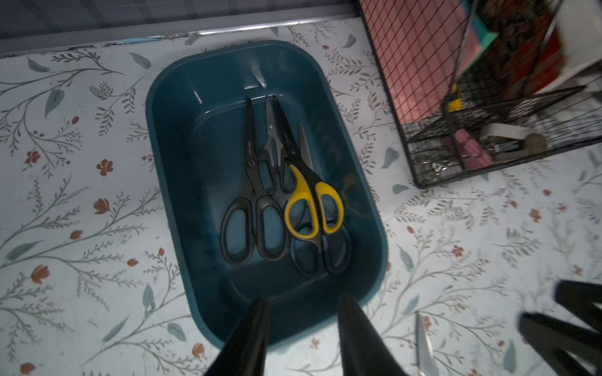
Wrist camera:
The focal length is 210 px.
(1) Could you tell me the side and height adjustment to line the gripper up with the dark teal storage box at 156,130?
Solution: left: 4.7 in, up: 1.9 in
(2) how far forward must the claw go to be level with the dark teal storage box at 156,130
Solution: 4.5 in
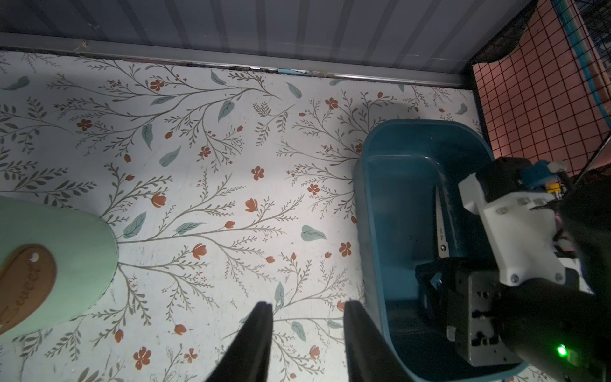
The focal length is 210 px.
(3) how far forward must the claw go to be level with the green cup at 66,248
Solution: 3.0 in
